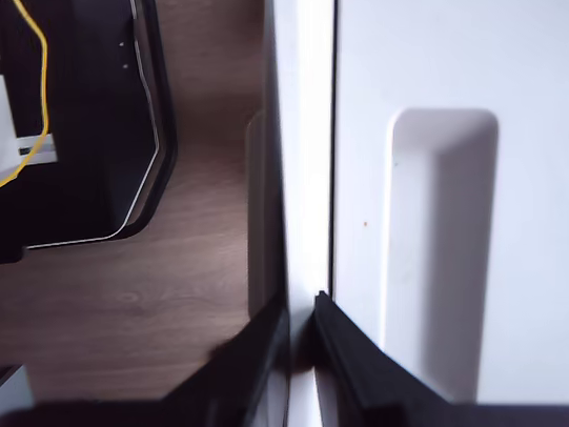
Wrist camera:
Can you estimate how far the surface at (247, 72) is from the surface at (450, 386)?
I'd say 27.5 inches.
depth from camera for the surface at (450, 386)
Close to 7.5 inches.
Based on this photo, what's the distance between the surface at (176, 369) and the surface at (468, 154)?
Around 34.5 inches.
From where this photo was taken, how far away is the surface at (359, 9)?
6.2 inches, roughly.
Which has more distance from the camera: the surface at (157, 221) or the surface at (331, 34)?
Farther: the surface at (157, 221)
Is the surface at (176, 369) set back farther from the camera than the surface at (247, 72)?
Yes.
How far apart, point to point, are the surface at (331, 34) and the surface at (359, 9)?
Around 0.5 inches, point to point.
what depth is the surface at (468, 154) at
About 6.9 inches.
